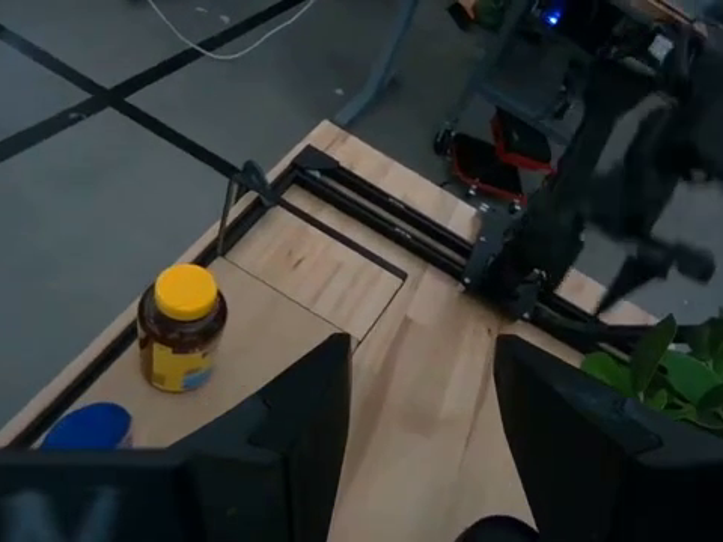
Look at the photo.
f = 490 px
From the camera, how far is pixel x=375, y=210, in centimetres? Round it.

79cm

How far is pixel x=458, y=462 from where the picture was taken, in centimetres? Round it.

58cm

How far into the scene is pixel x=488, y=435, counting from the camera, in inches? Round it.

24in

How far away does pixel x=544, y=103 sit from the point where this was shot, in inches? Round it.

98in

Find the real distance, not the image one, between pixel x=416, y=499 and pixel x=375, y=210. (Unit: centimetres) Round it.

44cm

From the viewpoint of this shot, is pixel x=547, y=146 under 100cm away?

nope

